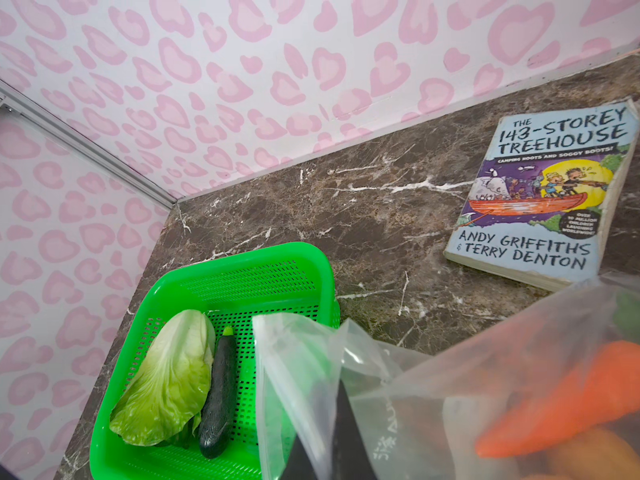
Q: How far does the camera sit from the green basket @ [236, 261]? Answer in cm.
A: 39 centimeters
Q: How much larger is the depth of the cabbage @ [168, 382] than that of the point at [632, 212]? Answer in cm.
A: 11 centimeters
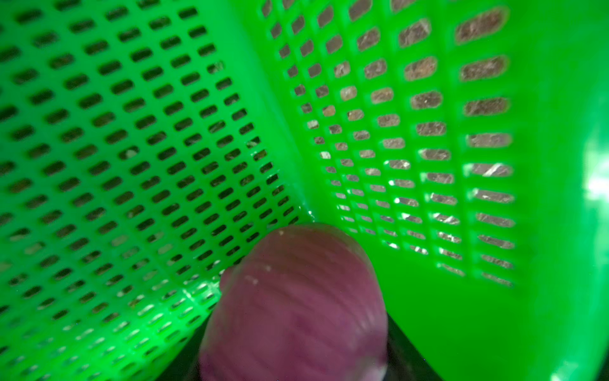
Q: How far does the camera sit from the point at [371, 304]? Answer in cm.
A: 7 centimeters
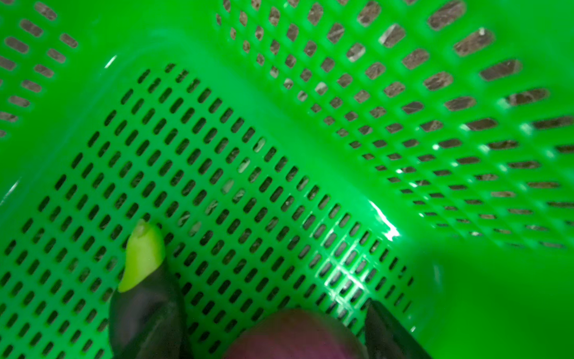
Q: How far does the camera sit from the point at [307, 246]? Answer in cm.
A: 13 centimeters
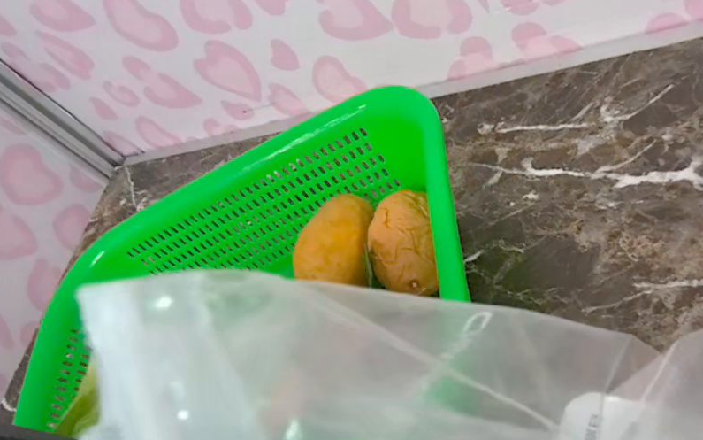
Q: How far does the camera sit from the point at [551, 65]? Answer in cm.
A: 52 centimeters
